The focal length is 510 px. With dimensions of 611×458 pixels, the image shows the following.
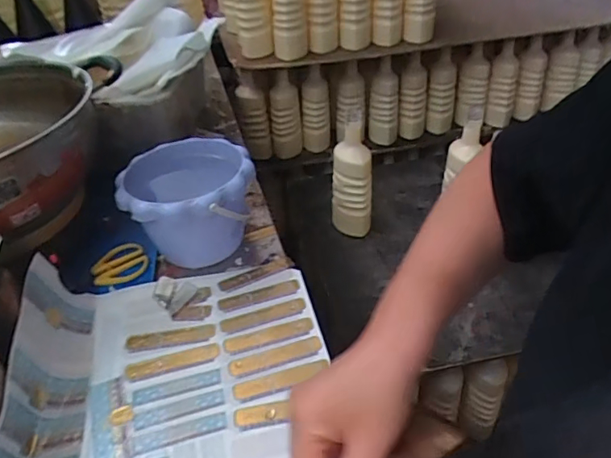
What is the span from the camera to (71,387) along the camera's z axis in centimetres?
49.4

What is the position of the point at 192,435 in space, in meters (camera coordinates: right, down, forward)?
(-0.099, 0.181, 0.448)

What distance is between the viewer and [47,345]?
0.497m

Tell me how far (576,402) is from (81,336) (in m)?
0.466

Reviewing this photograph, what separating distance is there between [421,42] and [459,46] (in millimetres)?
120

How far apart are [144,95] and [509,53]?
1.060m

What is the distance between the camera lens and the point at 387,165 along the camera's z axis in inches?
55.50

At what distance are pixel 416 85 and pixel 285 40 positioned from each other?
41.6cm

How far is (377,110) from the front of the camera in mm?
1427

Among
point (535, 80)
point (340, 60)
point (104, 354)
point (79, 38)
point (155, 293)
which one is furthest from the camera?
point (535, 80)

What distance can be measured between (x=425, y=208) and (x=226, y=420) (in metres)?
0.833

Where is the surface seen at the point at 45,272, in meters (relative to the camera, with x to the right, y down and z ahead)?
(-0.267, 0.044, 0.525)

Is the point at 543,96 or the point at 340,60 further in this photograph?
the point at 543,96

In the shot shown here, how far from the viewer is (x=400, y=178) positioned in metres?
1.318

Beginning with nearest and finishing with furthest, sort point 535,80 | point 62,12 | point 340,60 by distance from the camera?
point 62,12 < point 340,60 < point 535,80

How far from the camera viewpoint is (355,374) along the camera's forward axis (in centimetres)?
34.1

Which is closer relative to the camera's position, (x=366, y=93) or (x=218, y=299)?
(x=218, y=299)

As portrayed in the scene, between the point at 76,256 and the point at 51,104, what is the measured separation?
8.06 inches

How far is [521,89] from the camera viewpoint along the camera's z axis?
1428 millimetres

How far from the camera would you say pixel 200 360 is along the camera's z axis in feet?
1.693

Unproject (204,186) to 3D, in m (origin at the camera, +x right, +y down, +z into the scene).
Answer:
(-0.132, -0.055, 0.665)

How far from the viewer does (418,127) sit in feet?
4.907
